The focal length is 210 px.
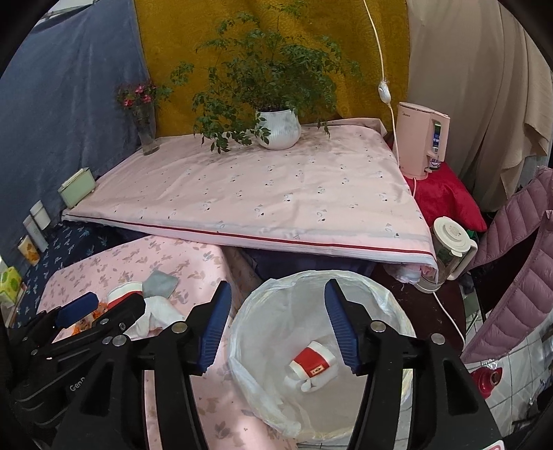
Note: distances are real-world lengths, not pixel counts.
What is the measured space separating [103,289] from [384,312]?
55.5cm

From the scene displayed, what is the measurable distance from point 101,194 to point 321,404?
1.025 metres

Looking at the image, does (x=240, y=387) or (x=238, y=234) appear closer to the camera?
(x=240, y=387)

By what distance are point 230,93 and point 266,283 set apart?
0.635 meters

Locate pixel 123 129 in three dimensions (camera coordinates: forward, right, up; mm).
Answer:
(877, -878, 586)

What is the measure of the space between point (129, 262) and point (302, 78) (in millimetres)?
728

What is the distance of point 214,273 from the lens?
36.9 cm

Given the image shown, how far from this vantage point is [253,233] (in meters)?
0.389

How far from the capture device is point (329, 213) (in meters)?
0.407

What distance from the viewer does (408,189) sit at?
452mm

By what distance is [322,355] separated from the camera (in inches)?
15.45

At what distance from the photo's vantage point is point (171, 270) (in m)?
0.381

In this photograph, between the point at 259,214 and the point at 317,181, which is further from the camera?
the point at 317,181

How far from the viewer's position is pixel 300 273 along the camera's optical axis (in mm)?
325

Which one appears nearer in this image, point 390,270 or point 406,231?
point 406,231

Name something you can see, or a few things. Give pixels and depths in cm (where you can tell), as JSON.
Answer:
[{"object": "pink jacket", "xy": [534, 282]}, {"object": "pink water dispenser", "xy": [419, 138]}, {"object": "potted plant", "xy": [278, 127], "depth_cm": 61.5}, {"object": "pale pink cloth", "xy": [259, 197], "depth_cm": 47.5}, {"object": "white bag", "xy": [276, 305], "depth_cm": 32.8}, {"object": "glass kettle", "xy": [446, 252]}]

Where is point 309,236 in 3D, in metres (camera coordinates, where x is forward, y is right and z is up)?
(0.366, 0.054, -0.006)

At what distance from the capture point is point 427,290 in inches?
21.32
